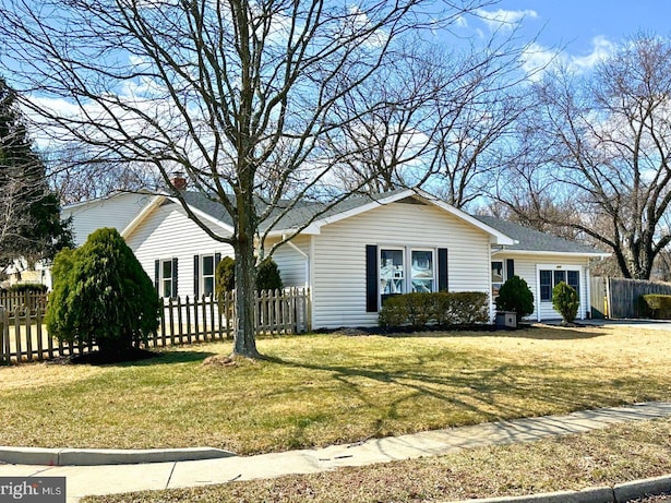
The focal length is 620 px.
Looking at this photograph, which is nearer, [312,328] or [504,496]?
[504,496]

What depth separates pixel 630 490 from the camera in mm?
5425

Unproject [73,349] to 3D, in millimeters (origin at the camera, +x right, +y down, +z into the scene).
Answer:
(-5420, 2033, 12845)

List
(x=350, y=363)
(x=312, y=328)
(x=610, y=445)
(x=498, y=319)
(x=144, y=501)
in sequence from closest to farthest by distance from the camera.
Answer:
(x=144, y=501) → (x=610, y=445) → (x=350, y=363) → (x=312, y=328) → (x=498, y=319)

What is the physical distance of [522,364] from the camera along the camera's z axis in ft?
38.9

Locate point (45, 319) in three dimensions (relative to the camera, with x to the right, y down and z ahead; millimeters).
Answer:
(-5683, 1325, 12149)

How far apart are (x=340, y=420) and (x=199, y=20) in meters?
6.75

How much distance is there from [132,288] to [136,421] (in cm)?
537

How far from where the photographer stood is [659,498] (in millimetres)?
5457

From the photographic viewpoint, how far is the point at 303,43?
1062 centimetres

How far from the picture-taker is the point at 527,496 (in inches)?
200

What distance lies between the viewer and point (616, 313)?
27658 mm

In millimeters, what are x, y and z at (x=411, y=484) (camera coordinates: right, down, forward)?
(655, 2001, 5326)

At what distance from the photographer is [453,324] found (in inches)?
724

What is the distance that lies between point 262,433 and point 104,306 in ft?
20.3

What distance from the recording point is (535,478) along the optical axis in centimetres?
549

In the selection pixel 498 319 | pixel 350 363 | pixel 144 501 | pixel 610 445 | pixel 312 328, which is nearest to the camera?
pixel 144 501

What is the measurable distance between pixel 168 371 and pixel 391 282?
9.44 metres

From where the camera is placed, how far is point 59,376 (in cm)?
1047

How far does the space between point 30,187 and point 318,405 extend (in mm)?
5823

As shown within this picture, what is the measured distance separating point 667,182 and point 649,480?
32.5m

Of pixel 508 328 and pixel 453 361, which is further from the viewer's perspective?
pixel 508 328
